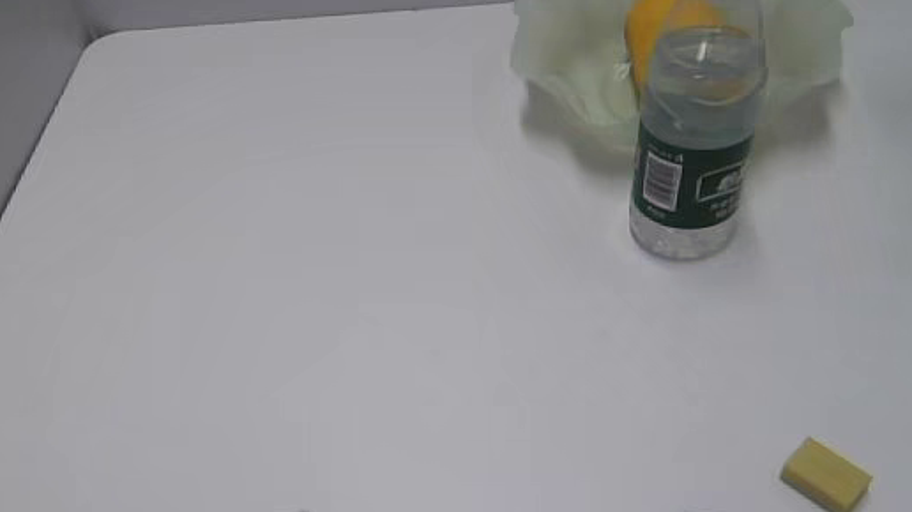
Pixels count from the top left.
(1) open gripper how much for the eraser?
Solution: It's about 23 mm across.
